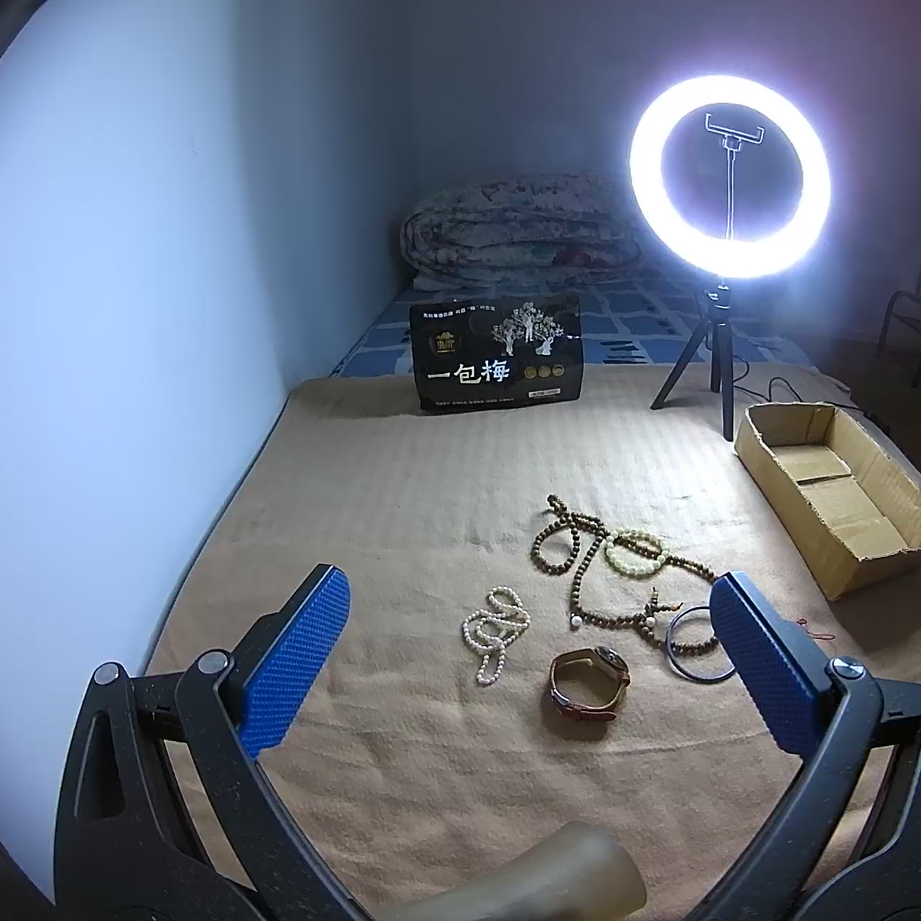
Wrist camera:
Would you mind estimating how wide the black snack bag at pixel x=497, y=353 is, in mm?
roughly 152 millimetres
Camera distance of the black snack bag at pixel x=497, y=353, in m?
roughly 0.595 metres
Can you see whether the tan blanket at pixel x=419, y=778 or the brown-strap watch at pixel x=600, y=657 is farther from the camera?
the brown-strap watch
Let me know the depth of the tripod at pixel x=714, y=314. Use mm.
roughly 524 millimetres
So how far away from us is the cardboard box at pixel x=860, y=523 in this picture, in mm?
roughly 389 millimetres
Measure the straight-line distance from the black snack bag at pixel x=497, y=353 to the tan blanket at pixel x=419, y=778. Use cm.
roughly 51.3 centimetres
